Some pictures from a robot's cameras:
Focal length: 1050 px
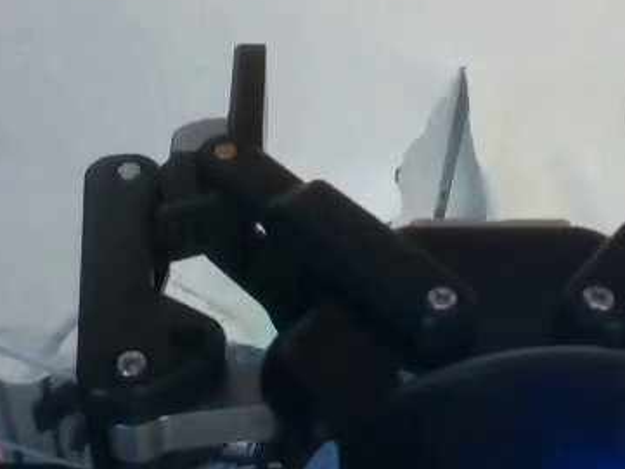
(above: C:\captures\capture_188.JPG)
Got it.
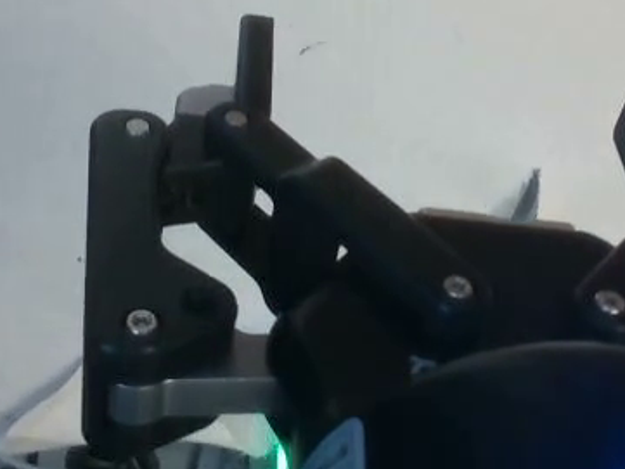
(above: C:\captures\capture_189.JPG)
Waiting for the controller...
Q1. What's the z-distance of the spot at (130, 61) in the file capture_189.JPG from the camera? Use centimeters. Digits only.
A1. 56.1

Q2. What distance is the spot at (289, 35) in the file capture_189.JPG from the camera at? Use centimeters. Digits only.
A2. 54.9

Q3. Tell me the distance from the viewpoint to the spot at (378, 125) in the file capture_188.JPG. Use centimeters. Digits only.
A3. 71.8

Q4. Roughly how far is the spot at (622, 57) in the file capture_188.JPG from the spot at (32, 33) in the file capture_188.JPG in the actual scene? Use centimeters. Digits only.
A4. 37.6

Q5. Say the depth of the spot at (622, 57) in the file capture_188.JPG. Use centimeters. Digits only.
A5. 67.7

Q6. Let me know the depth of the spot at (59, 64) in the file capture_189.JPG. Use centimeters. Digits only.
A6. 56.2

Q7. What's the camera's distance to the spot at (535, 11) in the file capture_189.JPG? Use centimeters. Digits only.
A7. 54.0

